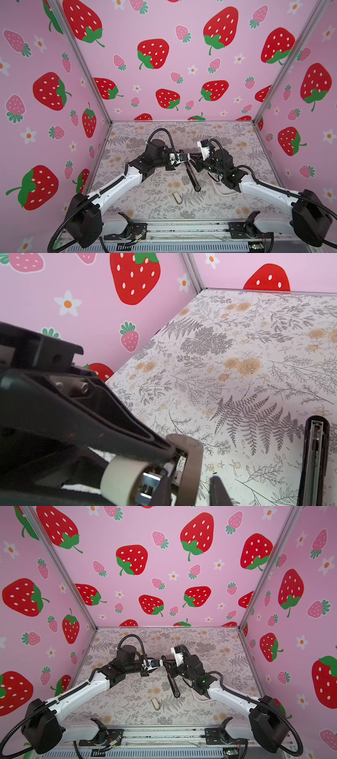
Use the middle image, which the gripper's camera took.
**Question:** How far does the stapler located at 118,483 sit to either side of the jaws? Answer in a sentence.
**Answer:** The left/right gap between the gripper fingers and the stapler located at 118,483 measures 3.1 cm to the left.

